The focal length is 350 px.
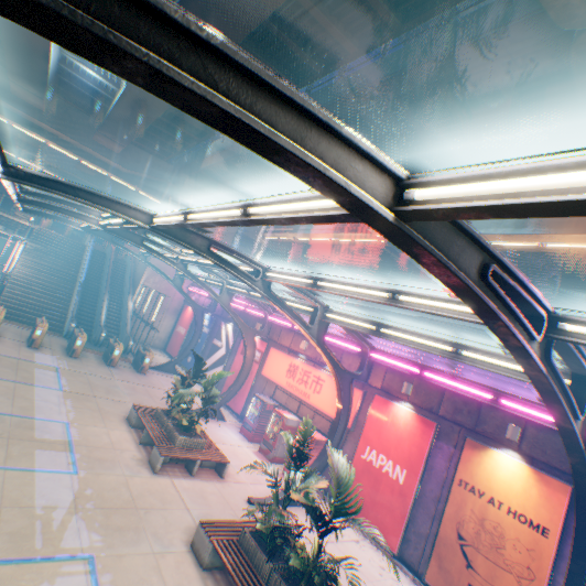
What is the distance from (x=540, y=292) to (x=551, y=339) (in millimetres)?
30543

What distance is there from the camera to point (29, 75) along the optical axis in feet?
62.0

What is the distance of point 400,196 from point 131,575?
28.2 ft

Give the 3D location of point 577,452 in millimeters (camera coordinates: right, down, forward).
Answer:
(5140, 2863, 6923)

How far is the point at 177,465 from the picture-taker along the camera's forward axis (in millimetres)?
12078

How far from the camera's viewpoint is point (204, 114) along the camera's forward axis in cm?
195

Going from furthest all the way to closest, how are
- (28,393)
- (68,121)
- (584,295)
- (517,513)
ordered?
(584,295)
(68,121)
(28,393)
(517,513)

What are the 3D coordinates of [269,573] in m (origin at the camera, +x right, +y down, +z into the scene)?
(-0.53, 5.88, 7.71)

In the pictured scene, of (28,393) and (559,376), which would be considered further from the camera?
(28,393)

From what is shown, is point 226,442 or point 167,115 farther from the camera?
point 167,115

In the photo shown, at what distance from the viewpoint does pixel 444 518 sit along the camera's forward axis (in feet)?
37.1

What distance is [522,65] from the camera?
10967 mm

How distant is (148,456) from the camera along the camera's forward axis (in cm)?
1180

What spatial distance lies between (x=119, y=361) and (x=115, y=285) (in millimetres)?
10561

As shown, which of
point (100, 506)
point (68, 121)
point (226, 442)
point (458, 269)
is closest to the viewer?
point (458, 269)

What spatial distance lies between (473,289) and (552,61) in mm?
11004

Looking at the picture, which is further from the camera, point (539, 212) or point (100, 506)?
point (100, 506)

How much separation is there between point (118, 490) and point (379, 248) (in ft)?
174

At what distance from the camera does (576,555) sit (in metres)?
8.14

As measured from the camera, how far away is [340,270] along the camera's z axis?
52.4 m

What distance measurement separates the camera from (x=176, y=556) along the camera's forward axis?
26.4ft

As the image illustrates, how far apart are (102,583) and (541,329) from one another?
856cm

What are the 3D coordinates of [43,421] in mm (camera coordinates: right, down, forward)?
(-8116, 4141, 11128)
